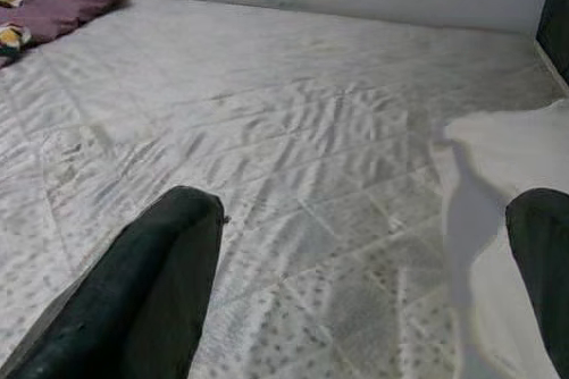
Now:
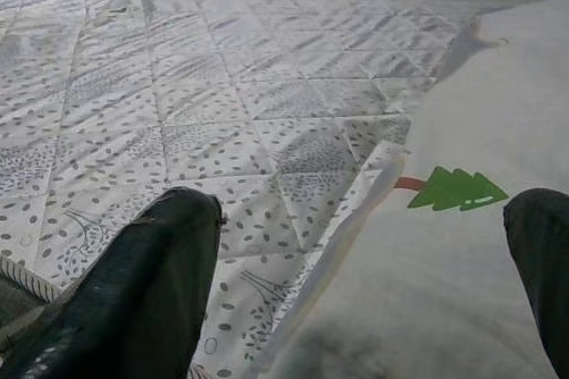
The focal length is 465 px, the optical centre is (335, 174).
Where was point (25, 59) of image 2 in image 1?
[9, 254]
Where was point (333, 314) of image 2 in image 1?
out of view
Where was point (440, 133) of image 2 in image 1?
[528, 339]
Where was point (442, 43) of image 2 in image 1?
[401, 126]
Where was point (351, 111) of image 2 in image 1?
[364, 239]
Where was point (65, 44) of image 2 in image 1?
[42, 220]
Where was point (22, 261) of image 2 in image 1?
out of view
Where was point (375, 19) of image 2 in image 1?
[330, 107]
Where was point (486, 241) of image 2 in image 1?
out of view
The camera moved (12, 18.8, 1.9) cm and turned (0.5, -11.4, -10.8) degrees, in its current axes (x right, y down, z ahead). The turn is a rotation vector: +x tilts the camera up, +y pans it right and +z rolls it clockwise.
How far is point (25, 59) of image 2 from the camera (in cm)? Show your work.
Same point in image 1: (9, 254)
Lens distortion: small
With the camera's turn undone = (9, 254) rotated by (-0.5, 11.4, 10.8) degrees = (123, 202)
Shift in y = 202 - 59 = 143 px
Pixels from centre = 202 - 174 = 28 px
Depth = (focal length * move down - pixels from centre * move ahead) / shift = (465 * 18.8 - 28 * 1.9) / 143 = (8742 - 53.2) / 143 = 8688.8 / 143 = 60.8 cm
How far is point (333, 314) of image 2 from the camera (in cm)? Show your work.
Same point in image 1: out of view, so can't triangulate
Depth by eye ≈ 22.4 cm
